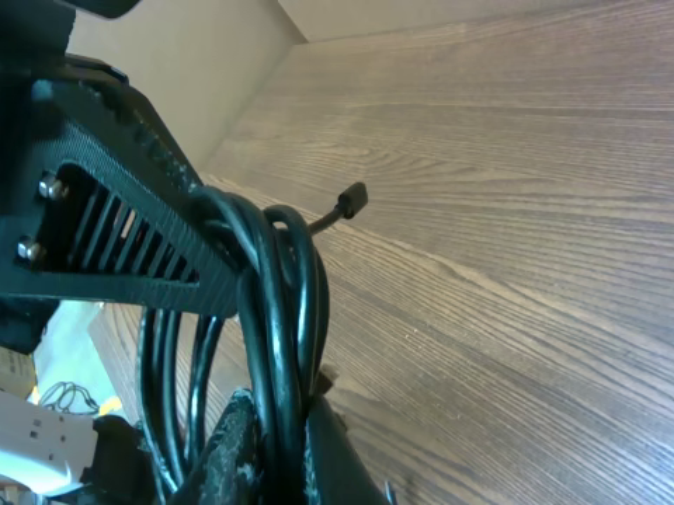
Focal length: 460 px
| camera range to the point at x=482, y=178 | 53.7 cm |
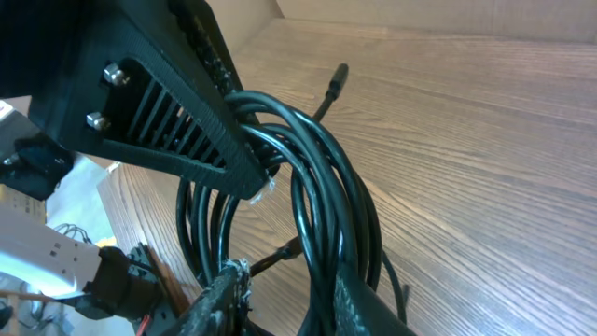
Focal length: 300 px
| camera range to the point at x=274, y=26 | 102.7 cm |
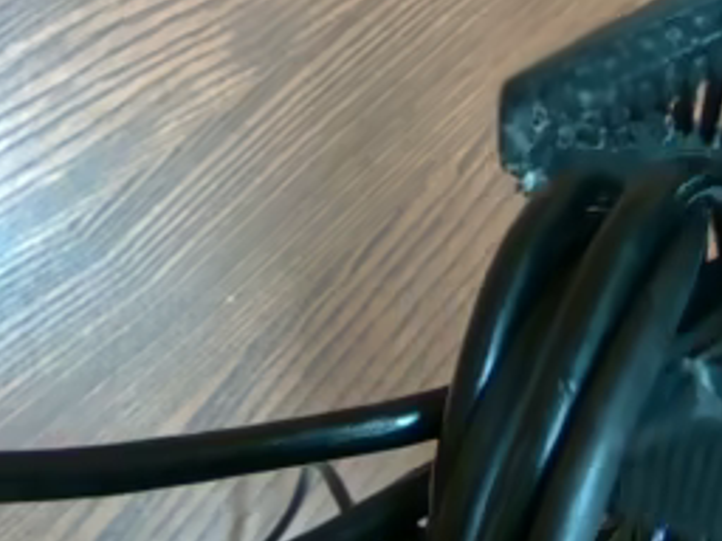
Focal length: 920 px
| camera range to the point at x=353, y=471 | 44.3 cm |
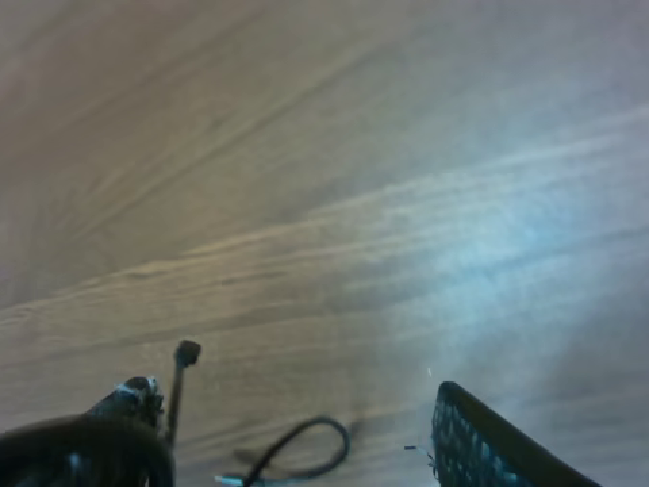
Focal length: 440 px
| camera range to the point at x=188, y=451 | 40.9 cm |
